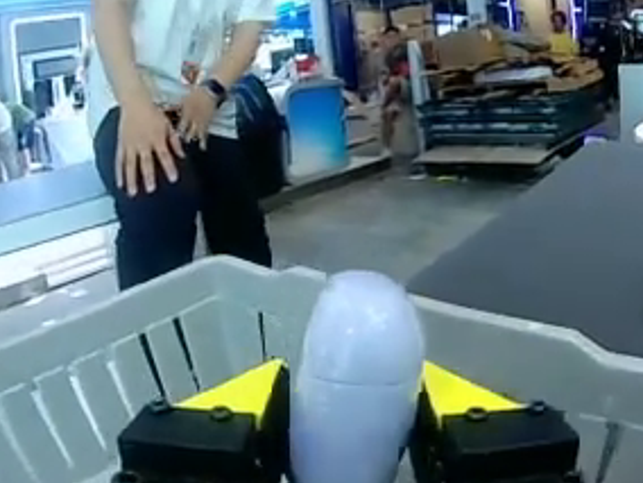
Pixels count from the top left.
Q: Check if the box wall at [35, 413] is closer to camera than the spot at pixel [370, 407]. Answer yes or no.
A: No
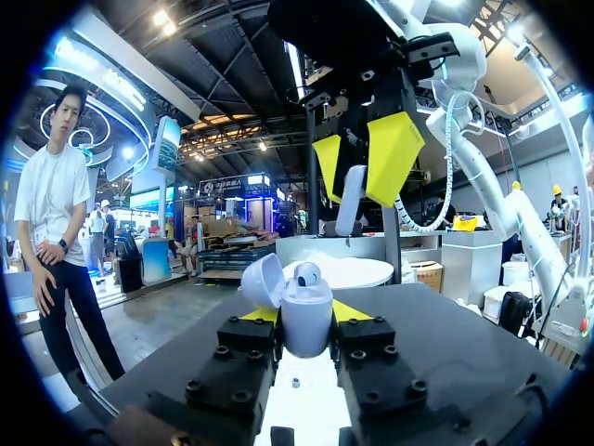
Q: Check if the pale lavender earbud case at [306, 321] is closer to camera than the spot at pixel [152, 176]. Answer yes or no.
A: Yes
